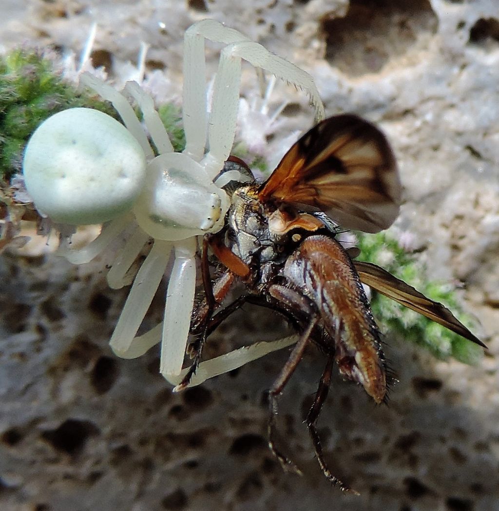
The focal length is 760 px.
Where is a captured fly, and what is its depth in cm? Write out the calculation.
Position in the image: (314, 261)
Endpoints: (296, 470), (324, 120)
Apparent size = √((324 - 296)² + (470 - 120)²) = 351 px
Real size ≈ 1.1 cm
Depth = focal length · real size / apparent size = 760 · 1.1 / 351 = 2.4 cm
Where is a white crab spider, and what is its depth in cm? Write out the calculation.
Position in the image: (182, 191)
Endpoints: (139, 354), (223, 28)
Apparent size = √((223 - 139)² + (354 - 28)²) = 337 px
Real size ≈ 1.2 cm
Depth = focal length · real size / apparent size = 760 · 1.2 / 337 = 2.7 cm
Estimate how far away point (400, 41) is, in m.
0.03
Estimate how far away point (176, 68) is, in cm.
3.3
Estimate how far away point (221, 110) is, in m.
0.03
